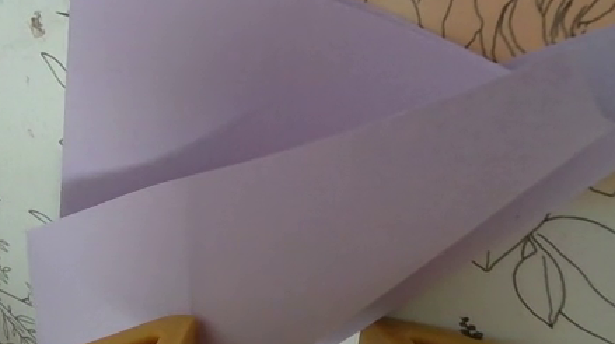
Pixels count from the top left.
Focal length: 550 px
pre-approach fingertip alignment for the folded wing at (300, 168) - 0.1 cm to the right, 3.4 cm up
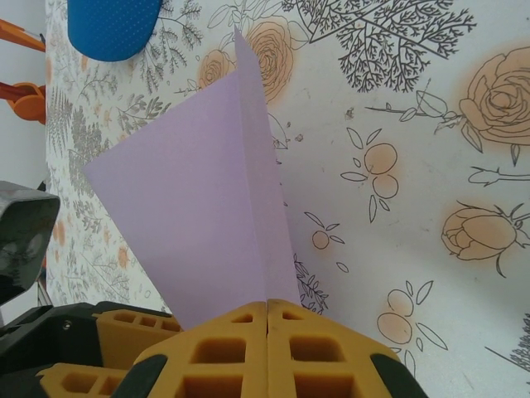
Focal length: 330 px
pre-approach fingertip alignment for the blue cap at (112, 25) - 11.6 cm to the left, 8.1 cm up
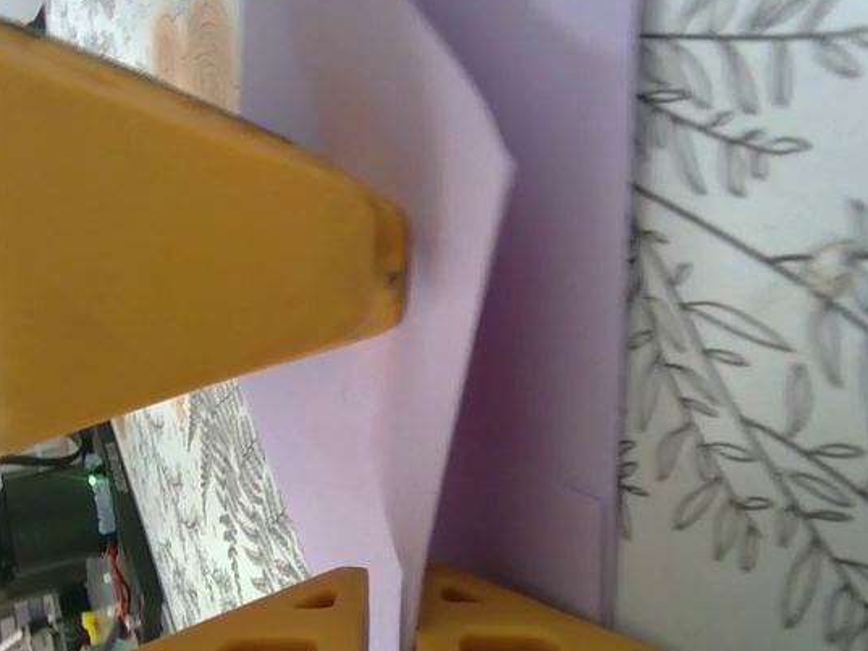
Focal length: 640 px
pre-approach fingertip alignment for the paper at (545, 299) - 1.9 cm to the right, 4.5 cm up
